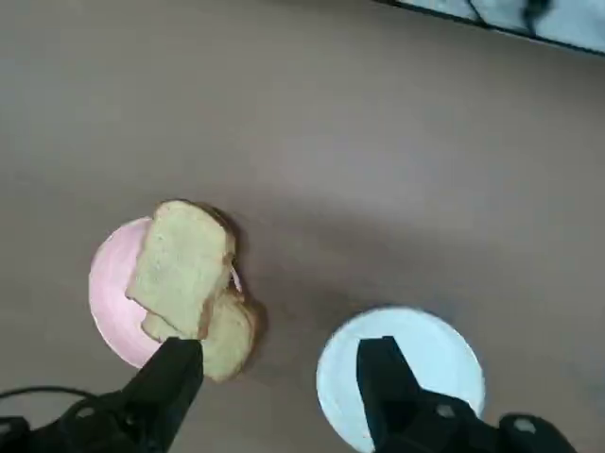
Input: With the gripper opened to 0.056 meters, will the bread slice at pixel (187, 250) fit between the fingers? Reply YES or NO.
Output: NO.
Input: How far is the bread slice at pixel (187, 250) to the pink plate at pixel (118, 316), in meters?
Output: 0.155 meters.
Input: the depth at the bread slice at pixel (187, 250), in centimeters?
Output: 41.1 centimeters.
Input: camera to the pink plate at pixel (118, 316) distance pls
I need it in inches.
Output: 18.6 inches.
